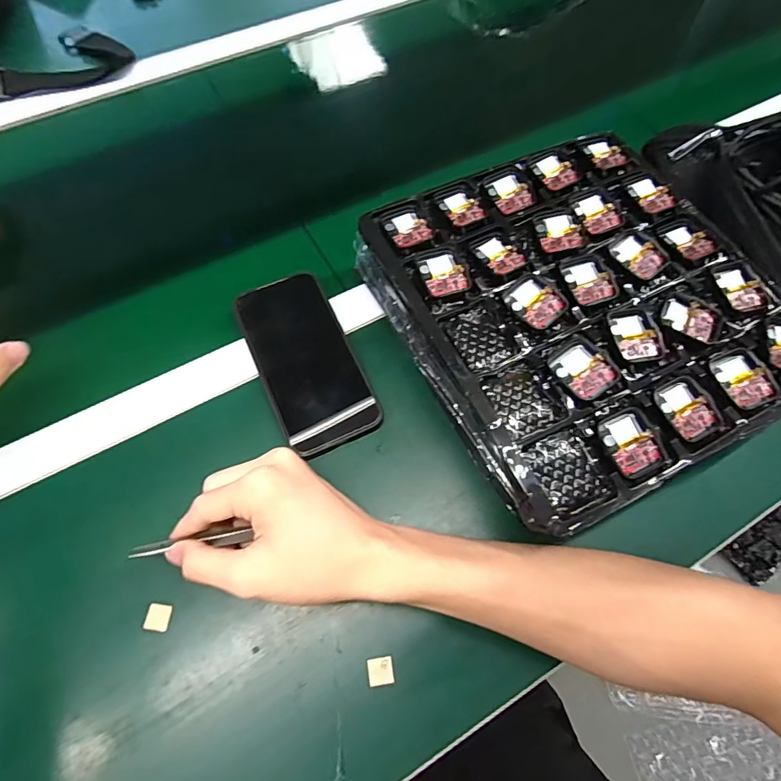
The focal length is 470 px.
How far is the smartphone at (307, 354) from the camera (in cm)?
39.0
